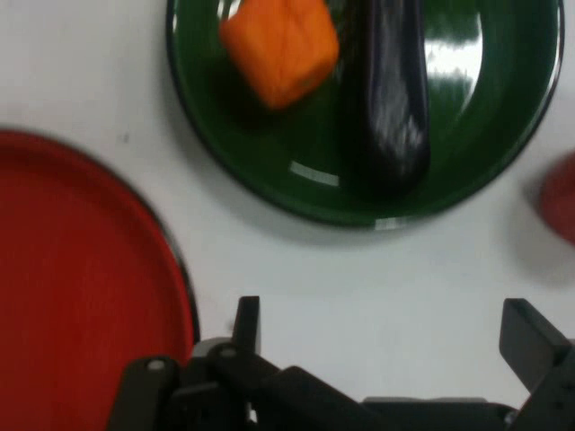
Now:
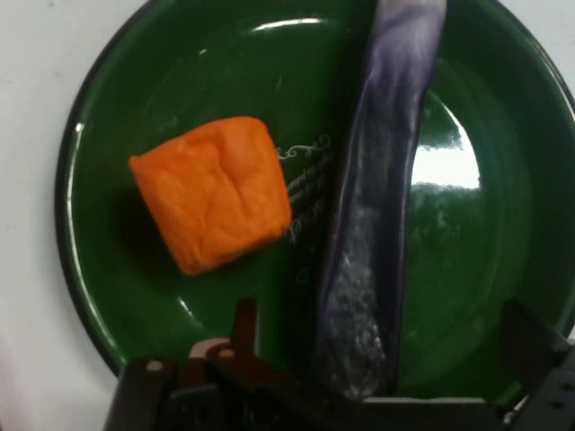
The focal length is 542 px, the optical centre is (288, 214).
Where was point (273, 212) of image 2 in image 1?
[327, 42]
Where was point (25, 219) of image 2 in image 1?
[143, 96]
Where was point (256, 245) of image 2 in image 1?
[318, 69]
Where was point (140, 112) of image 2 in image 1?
out of view
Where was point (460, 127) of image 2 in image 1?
out of view
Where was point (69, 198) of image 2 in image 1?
[179, 64]
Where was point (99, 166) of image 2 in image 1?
[192, 41]
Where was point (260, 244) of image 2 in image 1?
[321, 69]
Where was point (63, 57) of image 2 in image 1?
out of view
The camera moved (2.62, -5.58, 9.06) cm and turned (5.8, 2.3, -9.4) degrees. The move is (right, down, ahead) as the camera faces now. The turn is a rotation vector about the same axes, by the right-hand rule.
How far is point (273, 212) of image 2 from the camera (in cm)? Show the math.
Same point in image 1: (327, 42)
Lens distortion: small
Without the rotation = (327, 42) rotated by (-5.8, -2.3, 9.4) degrees = (327, 107)
Disparity in y = 107 - 212 = -105 px
Pixels from centre = 107 - 214 = -107 px
Depth = (focal length × move down - pixels from centre × move ahead) / disparity = (542 × (-5.58) - (-107) × 9.06) / (-105) = (-3024.36 - (-969.42)) / (-105) = -2054.94 / (-105) = 19.6 cm
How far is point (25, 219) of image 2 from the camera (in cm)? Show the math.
Same point in image 1: (143, 96)
Lens distortion: small
Without the rotation = (143, 96) rotated by (-5.8, -2.3, 9.4) degrees = (139, 128)
Disparity in x = 139 - 25 = 114 px
Pixels from centre = 139 - 288 = -149 px
Depth = (focal length × move right - pixels from centre × move ahead) / disparity = (542 × 2.62 - (-149) × 9.06) / 114 = (1420.04 - (-1349.94)) / 114 = 2769.98 / 114 = 24.3 cm
